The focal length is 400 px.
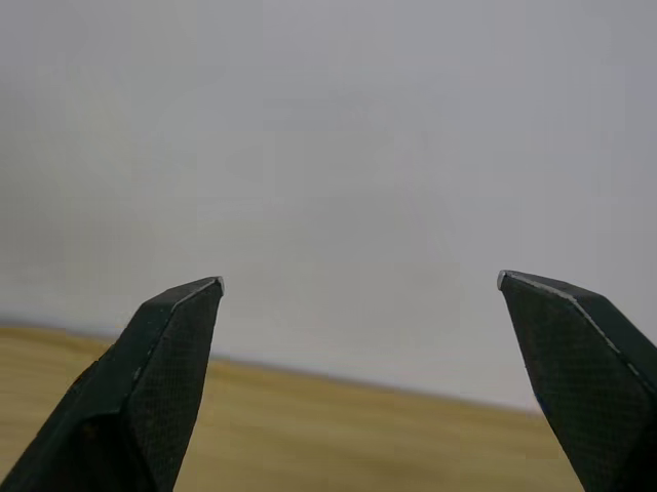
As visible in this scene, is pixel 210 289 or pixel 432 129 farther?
pixel 432 129

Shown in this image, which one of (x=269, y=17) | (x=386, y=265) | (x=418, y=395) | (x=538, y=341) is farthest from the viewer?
(x=418, y=395)

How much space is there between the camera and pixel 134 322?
0.071m

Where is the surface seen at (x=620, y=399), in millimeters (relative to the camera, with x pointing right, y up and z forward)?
(46, -24, 62)

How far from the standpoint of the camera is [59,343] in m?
0.280

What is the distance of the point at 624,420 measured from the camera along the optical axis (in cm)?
6.1

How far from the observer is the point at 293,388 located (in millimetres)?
272

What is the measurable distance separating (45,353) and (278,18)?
0.865 ft

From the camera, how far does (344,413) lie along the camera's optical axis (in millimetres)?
263

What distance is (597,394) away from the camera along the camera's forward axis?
2.60 inches

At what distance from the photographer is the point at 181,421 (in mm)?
73

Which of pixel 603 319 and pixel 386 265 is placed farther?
pixel 386 265

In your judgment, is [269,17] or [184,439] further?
[269,17]

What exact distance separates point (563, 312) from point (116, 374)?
79 mm

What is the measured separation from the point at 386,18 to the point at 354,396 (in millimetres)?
226

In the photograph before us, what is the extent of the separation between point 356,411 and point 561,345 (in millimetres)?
211

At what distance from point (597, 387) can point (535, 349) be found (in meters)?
0.018

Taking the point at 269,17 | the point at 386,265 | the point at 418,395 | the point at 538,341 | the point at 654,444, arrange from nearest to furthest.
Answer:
1. the point at 654,444
2. the point at 538,341
3. the point at 269,17
4. the point at 386,265
5. the point at 418,395

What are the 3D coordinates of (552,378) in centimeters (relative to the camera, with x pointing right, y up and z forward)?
(4.4, -2.6, 7.7)

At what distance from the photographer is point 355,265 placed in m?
0.236

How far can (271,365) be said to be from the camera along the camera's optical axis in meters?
0.286

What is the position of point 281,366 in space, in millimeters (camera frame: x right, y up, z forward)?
(-33, -86, 287)
